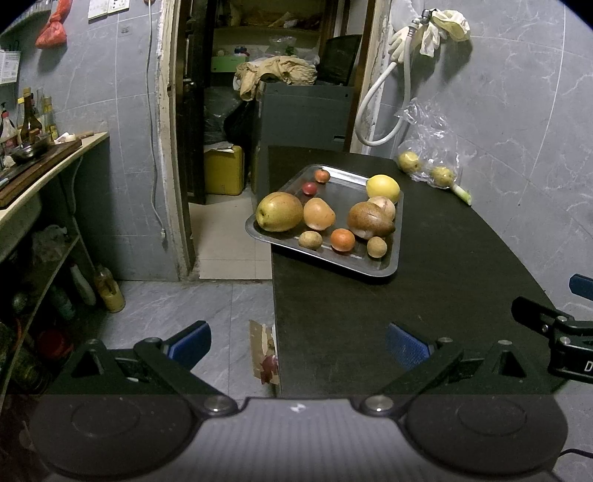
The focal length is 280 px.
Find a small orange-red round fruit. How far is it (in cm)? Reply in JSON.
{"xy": [343, 240], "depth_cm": 35.0}
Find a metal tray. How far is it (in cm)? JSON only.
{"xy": [344, 190], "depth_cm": 51.9}
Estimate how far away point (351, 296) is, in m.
0.306
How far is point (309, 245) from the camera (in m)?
0.340
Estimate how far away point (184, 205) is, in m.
1.117
